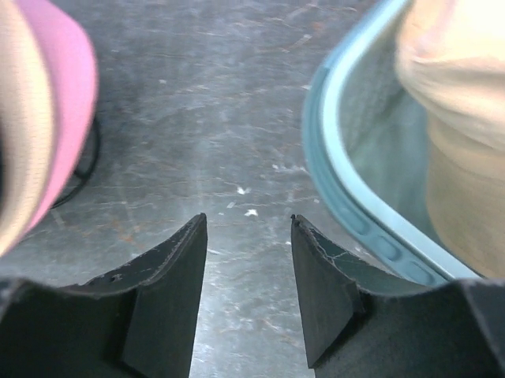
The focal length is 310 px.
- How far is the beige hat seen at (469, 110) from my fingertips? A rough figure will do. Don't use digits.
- One hundred thirteen millimetres
